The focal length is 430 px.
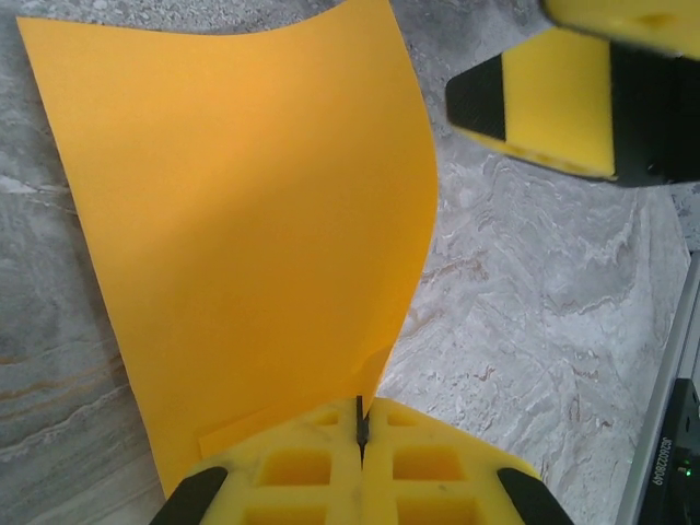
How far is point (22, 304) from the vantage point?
9.0 cm

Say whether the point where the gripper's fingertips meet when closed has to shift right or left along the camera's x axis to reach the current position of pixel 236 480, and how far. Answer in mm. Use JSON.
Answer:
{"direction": "left", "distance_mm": 18}

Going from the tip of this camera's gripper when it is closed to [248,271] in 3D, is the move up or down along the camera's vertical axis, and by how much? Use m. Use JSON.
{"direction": "up", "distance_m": 0.033}

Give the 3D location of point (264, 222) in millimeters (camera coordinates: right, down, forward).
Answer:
(-27, -12, 129)

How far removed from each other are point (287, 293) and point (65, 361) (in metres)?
0.059

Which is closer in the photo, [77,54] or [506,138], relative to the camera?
[77,54]

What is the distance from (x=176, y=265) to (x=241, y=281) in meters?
0.018

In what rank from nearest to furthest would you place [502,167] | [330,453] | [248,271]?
[330,453], [248,271], [502,167]

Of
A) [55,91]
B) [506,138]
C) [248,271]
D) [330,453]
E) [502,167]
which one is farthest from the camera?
[502,167]

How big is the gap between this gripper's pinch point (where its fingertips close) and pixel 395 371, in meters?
0.066

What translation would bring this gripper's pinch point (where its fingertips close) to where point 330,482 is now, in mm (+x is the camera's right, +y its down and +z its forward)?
(-5, -5, -34)

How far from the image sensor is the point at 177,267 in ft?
0.364

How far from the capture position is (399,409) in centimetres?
8.2

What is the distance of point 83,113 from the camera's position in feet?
0.332

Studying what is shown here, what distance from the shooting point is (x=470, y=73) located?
14.4cm

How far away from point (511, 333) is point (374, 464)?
6.47 inches

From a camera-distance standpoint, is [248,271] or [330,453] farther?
[248,271]

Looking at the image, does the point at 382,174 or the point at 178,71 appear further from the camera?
the point at 382,174

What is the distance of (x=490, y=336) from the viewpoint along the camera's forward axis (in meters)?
0.198

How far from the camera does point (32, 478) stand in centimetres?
8.7

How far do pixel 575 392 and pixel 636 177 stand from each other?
146mm

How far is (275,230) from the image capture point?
13.1 centimetres

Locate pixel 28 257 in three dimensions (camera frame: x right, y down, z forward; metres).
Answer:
(-0.071, -0.001, 0.092)

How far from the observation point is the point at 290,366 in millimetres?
128

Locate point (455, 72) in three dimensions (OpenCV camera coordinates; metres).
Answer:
(0.050, -0.095, 0.212)

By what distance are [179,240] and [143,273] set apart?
1.3 centimetres
